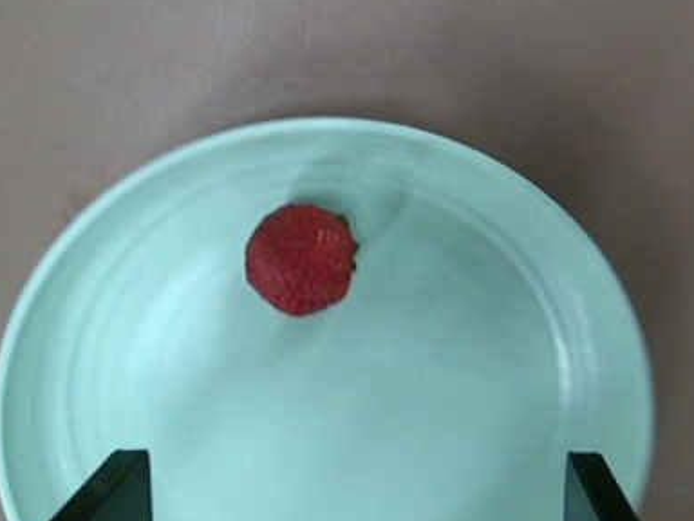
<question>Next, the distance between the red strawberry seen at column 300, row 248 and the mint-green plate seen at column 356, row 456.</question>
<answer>8.1 centimetres</answer>
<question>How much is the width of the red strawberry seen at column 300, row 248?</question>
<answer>3.1 centimetres or so.</answer>
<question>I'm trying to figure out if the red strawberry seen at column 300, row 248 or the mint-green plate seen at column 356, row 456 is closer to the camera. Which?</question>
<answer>That's the red strawberry.</answer>
